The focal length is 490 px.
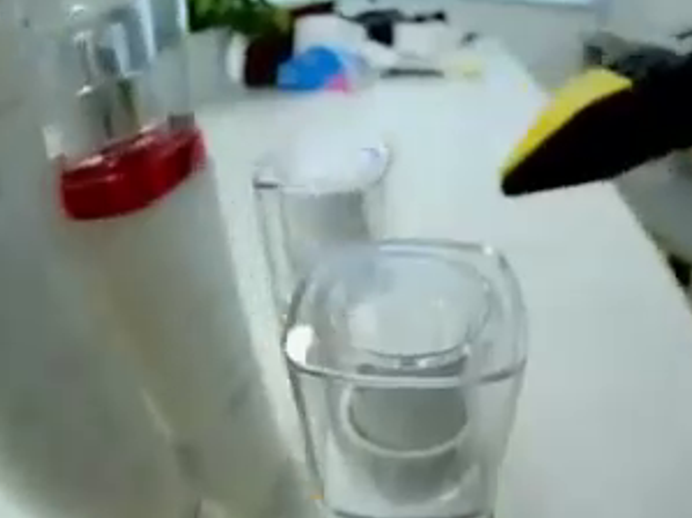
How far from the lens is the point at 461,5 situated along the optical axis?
1861 mm

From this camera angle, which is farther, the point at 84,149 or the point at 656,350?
the point at 656,350

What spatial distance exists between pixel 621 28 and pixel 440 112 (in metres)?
1.758

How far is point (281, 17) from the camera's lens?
32.07 inches

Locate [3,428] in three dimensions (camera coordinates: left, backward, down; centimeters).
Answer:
(5.9, -6.5, 2.6)

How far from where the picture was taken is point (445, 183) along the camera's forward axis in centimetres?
39.7

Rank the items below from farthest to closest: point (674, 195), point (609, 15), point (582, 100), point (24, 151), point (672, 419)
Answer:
point (609, 15), point (674, 195), point (672, 419), point (582, 100), point (24, 151)

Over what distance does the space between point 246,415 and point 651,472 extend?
6.04 inches

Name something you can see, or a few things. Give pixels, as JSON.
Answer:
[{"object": "small clear-capped bottle", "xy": [401, 431]}]

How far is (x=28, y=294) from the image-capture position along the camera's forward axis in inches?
2.92

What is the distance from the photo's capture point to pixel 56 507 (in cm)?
7.6

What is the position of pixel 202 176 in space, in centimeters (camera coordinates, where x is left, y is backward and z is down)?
(3.4, -11.4, -2.0)

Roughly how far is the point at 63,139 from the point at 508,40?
7.149 feet

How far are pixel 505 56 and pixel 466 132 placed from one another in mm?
700

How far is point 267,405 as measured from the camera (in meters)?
0.157

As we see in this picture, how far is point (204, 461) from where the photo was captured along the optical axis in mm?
126

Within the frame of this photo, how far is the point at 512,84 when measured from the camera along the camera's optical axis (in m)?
0.776
